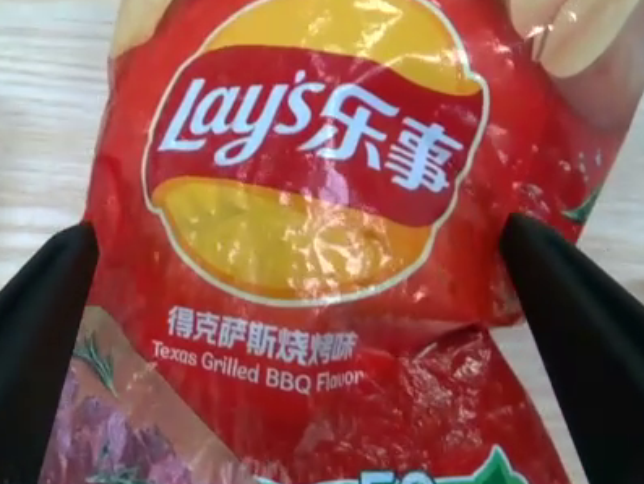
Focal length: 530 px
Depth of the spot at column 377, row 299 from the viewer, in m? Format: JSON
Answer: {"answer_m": 0.112}
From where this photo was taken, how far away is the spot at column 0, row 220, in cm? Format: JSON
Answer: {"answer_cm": 17.9}
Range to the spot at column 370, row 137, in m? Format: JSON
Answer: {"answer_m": 0.118}
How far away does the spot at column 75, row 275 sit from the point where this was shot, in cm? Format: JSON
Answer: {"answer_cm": 10.1}
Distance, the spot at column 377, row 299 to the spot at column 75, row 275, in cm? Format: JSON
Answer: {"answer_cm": 6.2}
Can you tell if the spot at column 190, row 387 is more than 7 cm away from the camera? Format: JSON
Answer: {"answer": true}
